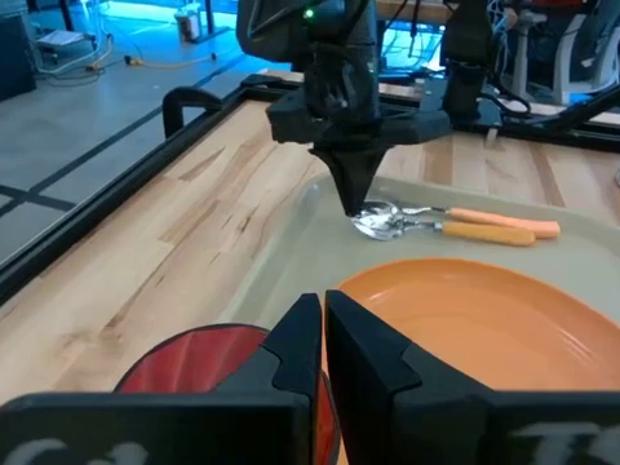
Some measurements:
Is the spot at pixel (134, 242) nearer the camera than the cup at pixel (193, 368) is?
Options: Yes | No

No

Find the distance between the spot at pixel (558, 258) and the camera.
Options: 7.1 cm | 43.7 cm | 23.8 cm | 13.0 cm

43.7 cm

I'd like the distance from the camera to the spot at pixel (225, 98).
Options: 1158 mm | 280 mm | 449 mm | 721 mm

721 mm

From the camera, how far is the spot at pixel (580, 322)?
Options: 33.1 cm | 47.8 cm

33.1 cm

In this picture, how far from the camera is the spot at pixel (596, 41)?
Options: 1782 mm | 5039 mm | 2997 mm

1782 mm

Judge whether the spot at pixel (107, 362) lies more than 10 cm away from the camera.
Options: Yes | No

Yes

